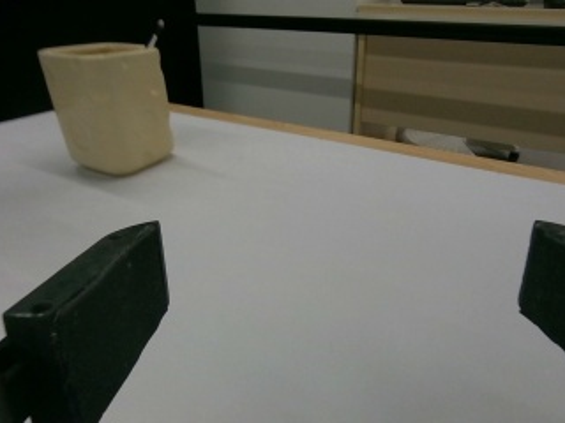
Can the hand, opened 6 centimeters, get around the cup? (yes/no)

No.

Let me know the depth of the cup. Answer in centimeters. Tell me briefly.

31.9 centimeters, roughly.

